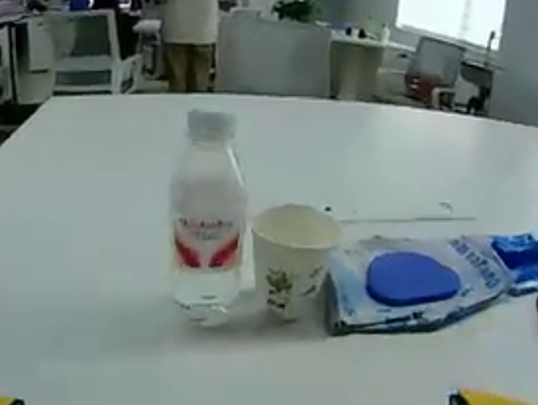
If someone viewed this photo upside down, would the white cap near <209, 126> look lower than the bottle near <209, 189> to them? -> yes
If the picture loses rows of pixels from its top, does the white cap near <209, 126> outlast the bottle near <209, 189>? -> no
